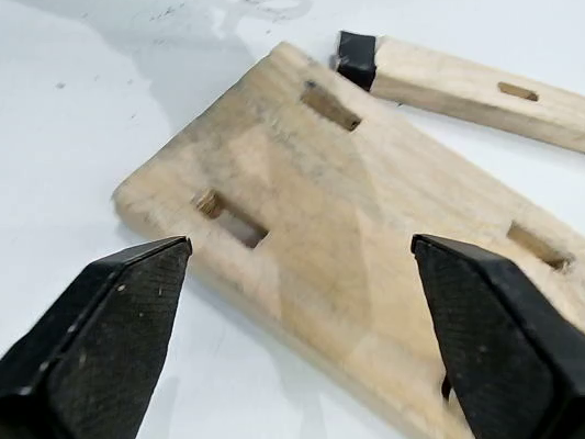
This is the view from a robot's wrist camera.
Which of the two, the spot at x=222, y=131 or the spot at x=235, y=286, is further from the camera?
The spot at x=222, y=131
What's the z-distance of the spot at x=244, y=341 from the camera?
153 millimeters
Depth estimate for the spot at x=247, y=254, please.
149 millimeters
how far between the spot at x=222, y=131 and the spot at x=479, y=203
144 millimeters
Say how far the spot at x=244, y=341 is from the spot at x=247, y=254.
41 millimeters
Find the depth of the spot at x=479, y=203.
181 millimeters
